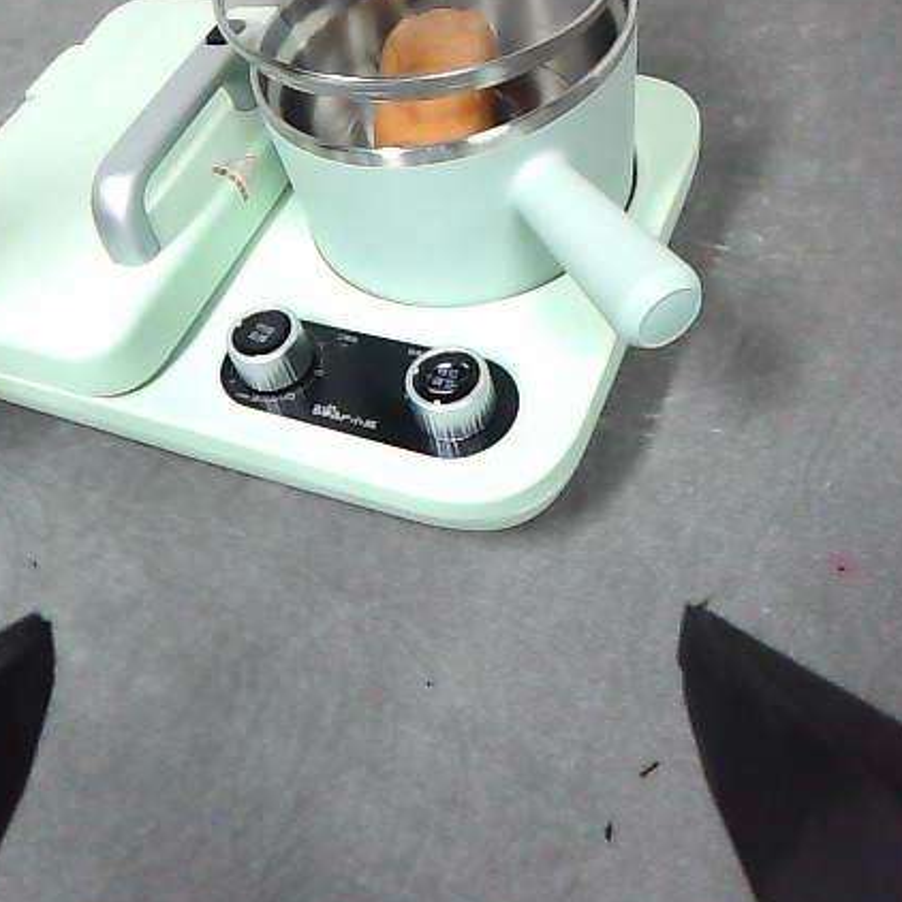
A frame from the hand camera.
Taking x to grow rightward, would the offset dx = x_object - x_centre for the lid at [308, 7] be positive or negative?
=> Negative.
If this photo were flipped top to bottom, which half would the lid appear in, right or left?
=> Left.
